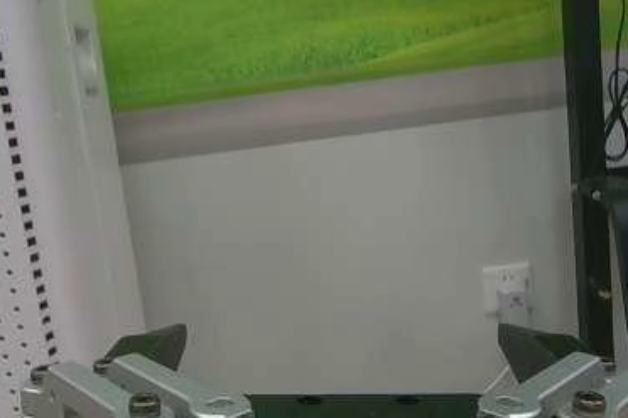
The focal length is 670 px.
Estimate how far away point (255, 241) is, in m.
1.108
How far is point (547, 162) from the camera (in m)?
1.124
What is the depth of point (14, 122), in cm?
53.7
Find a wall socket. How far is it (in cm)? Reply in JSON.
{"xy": [507, 284], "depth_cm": 113.9}
